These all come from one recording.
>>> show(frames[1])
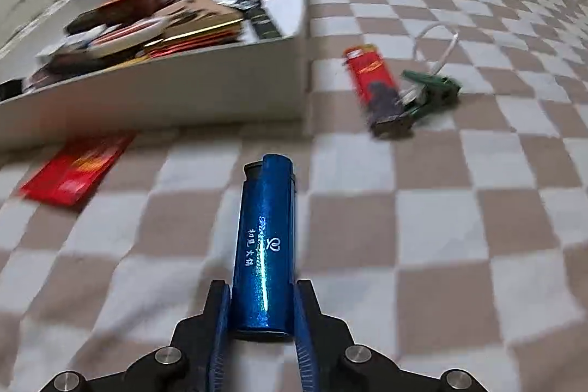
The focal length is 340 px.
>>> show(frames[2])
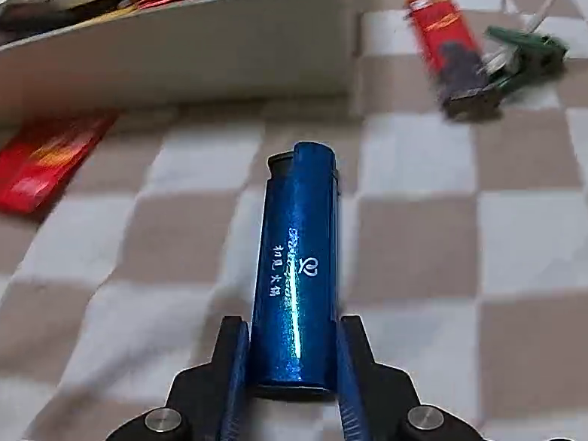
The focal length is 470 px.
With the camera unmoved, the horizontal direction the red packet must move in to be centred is right.
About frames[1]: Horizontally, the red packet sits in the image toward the left.
